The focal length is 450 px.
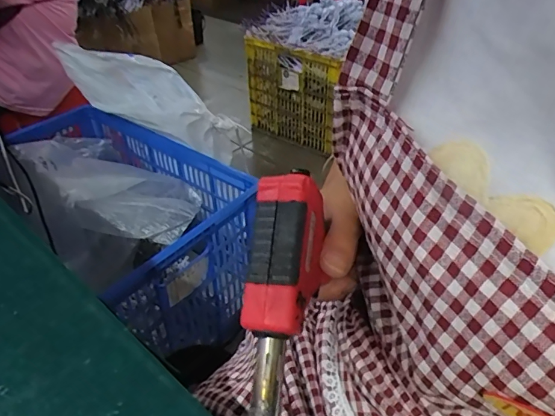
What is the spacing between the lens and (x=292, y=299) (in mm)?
215

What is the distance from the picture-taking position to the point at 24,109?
1288mm

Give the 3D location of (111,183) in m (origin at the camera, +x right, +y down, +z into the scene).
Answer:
(-0.357, -0.052, 0.966)

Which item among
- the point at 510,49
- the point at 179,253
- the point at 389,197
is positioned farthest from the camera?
the point at 179,253

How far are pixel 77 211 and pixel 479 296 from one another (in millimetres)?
853

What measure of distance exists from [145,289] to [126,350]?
1.644ft

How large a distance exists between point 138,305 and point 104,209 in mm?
234

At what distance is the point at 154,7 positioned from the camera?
6.945 ft

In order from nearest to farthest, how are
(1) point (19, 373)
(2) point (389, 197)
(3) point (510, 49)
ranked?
(3) point (510, 49) < (2) point (389, 197) < (1) point (19, 373)

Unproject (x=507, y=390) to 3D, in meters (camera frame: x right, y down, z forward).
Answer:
(0.092, 0.073, 0.179)

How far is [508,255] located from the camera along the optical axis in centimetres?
16.7

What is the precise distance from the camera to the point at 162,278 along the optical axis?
0.813 metres

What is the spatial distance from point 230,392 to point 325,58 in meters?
1.402

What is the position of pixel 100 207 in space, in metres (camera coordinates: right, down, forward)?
(-0.359, -0.001, 0.910)

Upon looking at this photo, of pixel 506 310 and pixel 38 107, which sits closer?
pixel 506 310

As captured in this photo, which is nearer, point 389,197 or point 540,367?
point 540,367

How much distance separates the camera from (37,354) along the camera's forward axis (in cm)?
30.4

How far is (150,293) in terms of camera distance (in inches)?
31.61

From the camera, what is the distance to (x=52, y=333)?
31.7 centimetres

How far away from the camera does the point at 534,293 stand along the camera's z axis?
6.38 inches

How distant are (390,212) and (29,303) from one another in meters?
0.275

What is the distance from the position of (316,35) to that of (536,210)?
5.227ft
